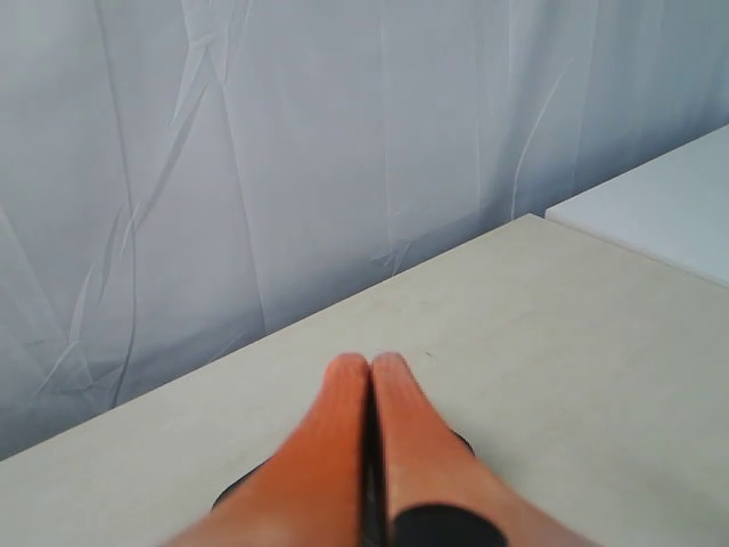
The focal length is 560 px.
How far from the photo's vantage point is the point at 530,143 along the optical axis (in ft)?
3.56

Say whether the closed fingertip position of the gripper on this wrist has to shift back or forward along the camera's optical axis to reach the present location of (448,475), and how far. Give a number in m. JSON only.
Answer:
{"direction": "back", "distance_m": 0.046}

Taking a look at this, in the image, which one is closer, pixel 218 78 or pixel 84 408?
pixel 218 78

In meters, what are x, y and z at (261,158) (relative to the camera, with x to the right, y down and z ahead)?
(-0.135, -0.118, 0.745)

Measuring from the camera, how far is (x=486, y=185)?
41.54 inches

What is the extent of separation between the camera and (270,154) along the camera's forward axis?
0.75 meters

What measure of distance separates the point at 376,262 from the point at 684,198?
64.3cm

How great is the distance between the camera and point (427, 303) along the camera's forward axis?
0.86 m

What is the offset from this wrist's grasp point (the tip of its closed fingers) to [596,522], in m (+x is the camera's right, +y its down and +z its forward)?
(0.221, 0.230, 0.422)

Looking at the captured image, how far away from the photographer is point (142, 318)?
73.1cm

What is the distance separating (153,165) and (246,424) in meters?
0.32

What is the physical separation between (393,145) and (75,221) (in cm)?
46.0

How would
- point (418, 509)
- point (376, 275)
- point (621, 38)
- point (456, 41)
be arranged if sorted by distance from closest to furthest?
point (418, 509), point (456, 41), point (376, 275), point (621, 38)

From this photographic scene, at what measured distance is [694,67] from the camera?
1365 millimetres

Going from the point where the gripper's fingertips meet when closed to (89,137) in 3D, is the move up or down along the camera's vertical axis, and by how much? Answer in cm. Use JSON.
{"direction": "up", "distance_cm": 15.1}

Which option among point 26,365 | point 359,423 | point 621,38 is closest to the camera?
point 359,423

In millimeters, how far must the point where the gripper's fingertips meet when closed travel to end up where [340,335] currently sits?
686

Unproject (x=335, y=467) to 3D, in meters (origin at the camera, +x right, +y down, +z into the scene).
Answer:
(-0.004, 0.029, 0.075)

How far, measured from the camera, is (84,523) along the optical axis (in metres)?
0.55

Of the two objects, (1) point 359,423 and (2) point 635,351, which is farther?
(2) point 635,351

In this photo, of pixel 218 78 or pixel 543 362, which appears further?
pixel 543 362

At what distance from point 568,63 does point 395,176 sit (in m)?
0.43

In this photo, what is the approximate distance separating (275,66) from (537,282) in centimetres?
52.0

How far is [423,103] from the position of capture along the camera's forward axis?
0.88m

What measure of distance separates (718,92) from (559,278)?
96.9 centimetres

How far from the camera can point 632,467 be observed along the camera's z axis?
1.952 ft

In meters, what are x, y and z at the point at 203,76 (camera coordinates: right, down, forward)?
(-0.186, -0.199, 0.657)
